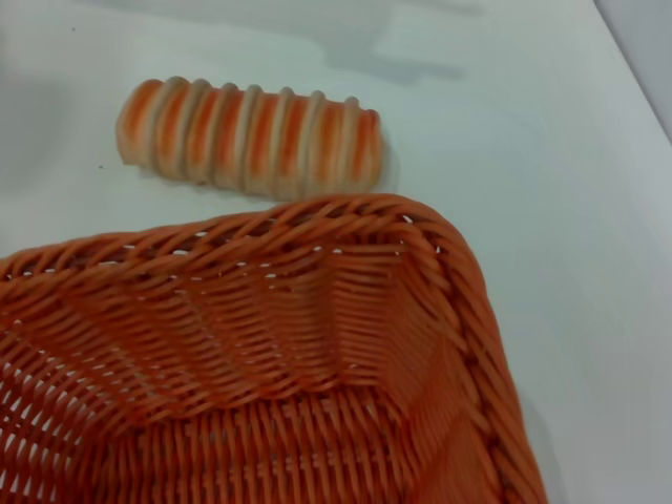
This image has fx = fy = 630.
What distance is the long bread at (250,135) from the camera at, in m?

0.312 meters

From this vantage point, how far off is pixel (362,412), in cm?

27.2 centimeters

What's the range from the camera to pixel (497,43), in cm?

42.7 centimeters

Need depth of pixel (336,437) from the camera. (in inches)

10.5 inches

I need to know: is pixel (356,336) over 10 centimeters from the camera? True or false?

true

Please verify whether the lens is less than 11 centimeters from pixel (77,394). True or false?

false

